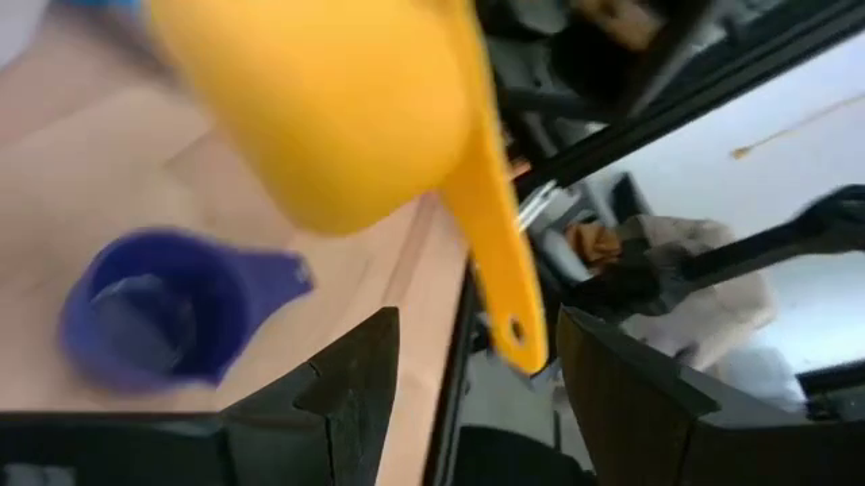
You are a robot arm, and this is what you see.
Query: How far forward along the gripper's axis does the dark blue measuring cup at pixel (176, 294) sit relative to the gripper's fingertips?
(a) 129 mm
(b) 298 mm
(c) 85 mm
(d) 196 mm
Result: a
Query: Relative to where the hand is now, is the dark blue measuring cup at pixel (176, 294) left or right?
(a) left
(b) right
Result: a
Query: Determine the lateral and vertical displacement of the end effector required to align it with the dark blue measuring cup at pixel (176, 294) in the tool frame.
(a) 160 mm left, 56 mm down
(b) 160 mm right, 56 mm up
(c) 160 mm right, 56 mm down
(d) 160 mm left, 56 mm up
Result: a
